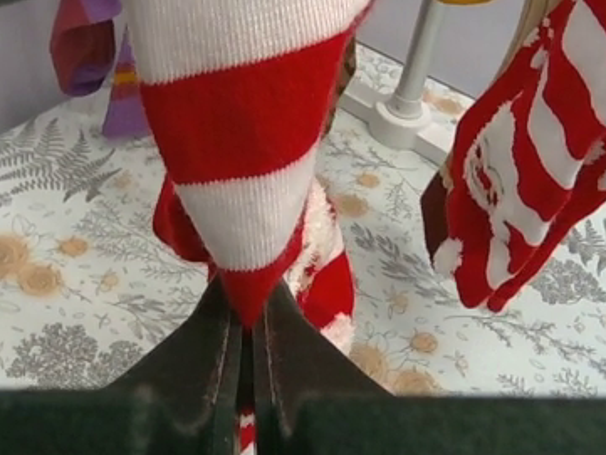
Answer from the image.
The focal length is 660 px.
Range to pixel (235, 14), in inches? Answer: ~2.9 in
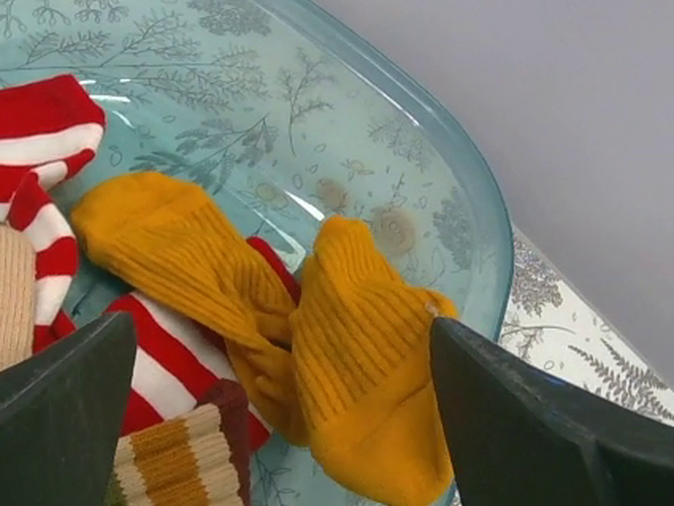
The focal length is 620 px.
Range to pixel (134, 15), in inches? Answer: ~13.1 in
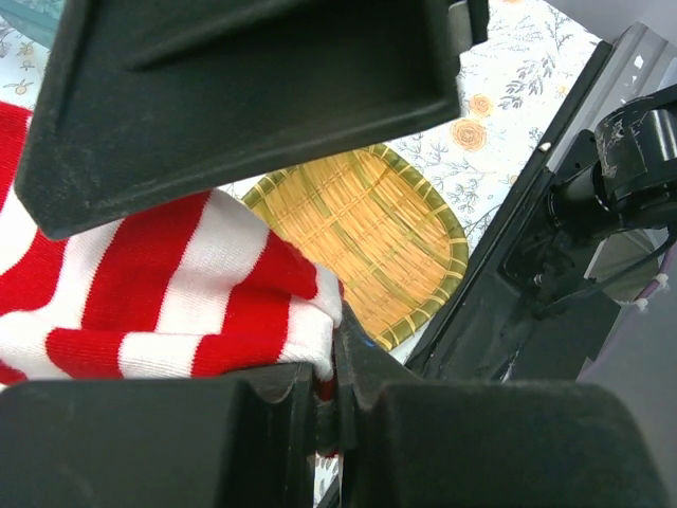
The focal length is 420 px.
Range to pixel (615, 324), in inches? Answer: ~14.9 in
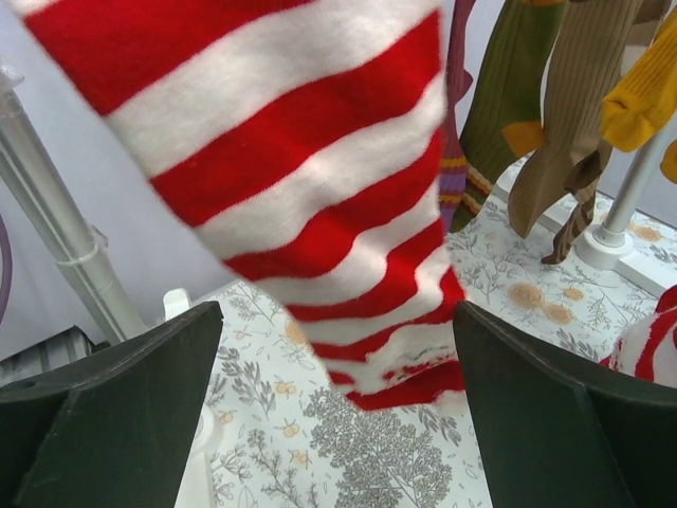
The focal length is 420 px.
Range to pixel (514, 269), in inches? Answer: ~20.7 in
